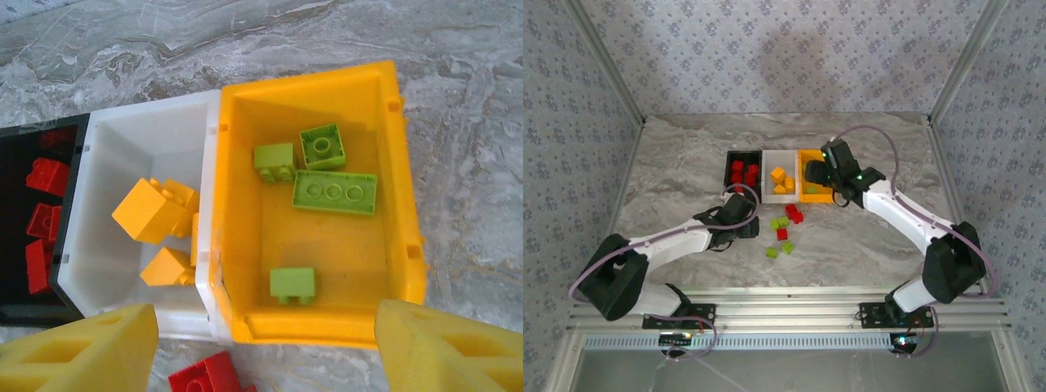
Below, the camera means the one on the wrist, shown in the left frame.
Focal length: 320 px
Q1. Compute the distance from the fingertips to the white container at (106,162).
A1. The fingertips are 23.0 cm from the white container at (106,162).

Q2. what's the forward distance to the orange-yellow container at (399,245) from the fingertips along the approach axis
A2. Approx. 7.9 cm.

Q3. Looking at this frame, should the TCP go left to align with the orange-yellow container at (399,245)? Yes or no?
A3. No

